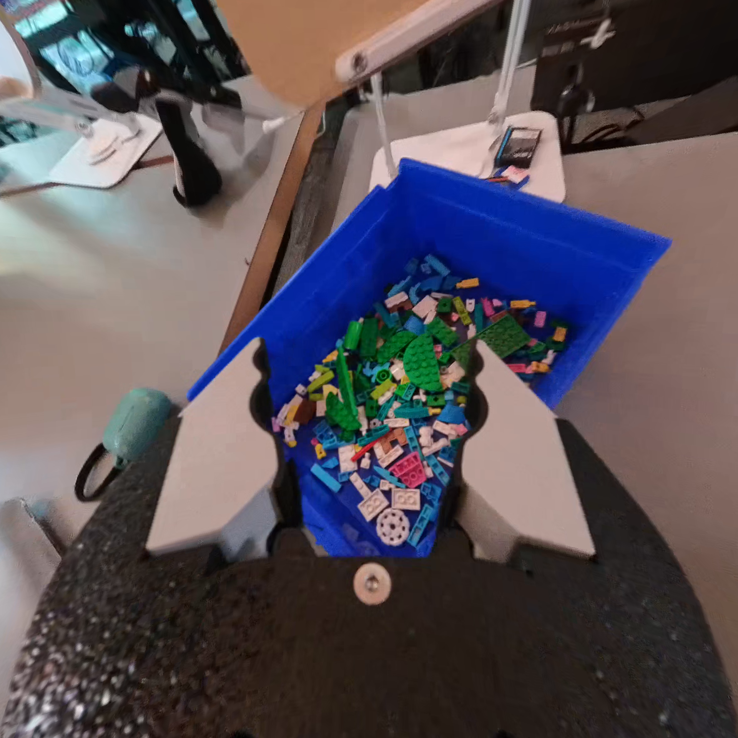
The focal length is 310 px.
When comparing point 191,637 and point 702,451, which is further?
point 702,451

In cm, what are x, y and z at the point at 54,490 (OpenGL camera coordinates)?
(-28.8, -11.1, -28.3)

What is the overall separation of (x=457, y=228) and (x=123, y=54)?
2632 millimetres

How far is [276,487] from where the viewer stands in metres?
0.070

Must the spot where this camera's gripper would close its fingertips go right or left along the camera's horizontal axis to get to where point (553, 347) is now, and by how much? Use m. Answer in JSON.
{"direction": "right", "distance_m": 0.164}

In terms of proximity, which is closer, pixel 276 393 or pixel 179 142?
pixel 276 393

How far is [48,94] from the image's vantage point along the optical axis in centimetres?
39.3

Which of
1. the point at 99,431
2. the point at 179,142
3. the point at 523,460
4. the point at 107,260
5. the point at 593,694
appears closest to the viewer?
the point at 593,694

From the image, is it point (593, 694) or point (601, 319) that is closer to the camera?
point (593, 694)

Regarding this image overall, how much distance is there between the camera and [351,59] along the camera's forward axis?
233mm

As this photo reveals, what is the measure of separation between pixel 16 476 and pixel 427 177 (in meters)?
0.484

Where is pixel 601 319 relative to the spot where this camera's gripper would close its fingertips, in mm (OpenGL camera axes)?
(152, 17, -50)

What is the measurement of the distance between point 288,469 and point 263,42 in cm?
33.4

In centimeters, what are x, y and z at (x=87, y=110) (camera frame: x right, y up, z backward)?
(-40.2, 36.8, -44.1)

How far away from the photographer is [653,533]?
0.200 feet

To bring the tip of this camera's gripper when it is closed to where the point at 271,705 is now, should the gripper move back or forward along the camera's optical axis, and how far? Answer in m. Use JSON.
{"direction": "back", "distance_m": 0.114}

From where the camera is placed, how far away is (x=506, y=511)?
0.212 feet

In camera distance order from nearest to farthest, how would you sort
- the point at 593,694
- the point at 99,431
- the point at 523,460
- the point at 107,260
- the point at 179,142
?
the point at 593,694 < the point at 523,460 < the point at 99,431 < the point at 179,142 < the point at 107,260

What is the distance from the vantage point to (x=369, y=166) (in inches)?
17.33

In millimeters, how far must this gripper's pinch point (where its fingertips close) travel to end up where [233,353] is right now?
150

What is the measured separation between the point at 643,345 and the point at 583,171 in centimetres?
21.2

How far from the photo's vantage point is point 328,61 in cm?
24.3

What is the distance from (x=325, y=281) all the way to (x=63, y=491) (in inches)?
11.94

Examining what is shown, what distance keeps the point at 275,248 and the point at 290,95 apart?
0.140 metres

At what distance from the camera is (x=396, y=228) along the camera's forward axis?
0.312 m

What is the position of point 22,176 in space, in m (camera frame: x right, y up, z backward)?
(-0.666, 0.370, -0.596)

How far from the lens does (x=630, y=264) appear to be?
20.7 cm
